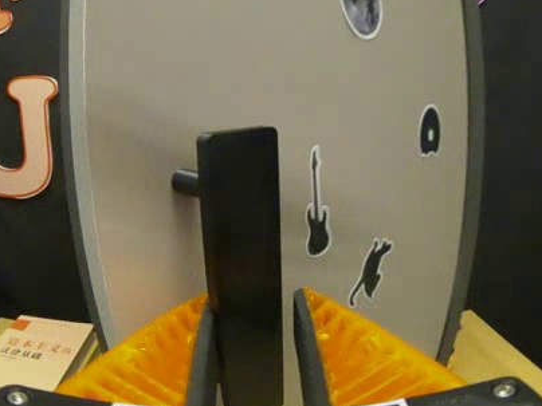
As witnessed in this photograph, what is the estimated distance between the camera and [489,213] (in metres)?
0.99

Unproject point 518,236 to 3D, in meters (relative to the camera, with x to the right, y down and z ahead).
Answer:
(0.626, 0.130, 1.004)

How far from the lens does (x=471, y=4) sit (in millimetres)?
365

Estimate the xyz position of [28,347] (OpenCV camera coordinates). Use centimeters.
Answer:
(-41.2, 31.8, 65.5)

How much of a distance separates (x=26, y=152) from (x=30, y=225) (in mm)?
174

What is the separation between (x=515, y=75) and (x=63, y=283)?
1.17 metres

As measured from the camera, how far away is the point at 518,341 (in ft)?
3.58

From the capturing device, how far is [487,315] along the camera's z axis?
1.06 metres

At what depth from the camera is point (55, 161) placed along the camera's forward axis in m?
0.76

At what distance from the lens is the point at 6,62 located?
69.6 cm

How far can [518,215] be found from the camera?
991 mm

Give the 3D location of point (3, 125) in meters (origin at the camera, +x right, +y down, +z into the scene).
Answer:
(-0.522, -0.147, 0.733)

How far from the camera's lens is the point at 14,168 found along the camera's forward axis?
2.494 ft

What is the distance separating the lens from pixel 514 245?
1.01 metres
